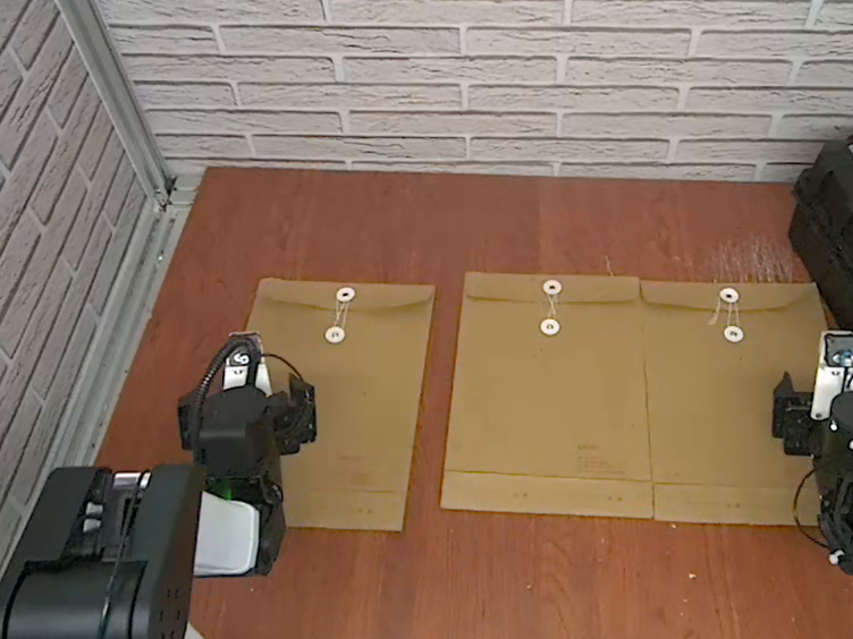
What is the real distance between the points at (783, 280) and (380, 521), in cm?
62.4
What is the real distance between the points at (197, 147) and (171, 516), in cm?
84.3
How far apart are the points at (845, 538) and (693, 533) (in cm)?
21.0
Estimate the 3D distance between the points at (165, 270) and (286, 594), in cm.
50.4
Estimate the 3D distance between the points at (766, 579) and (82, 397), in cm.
86.0
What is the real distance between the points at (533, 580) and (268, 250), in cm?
58.0
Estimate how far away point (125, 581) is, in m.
0.467
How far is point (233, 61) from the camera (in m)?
1.113
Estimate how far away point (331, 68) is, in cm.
111.9
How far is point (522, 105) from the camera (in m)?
1.164
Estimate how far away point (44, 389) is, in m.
0.986
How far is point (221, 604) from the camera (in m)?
0.851
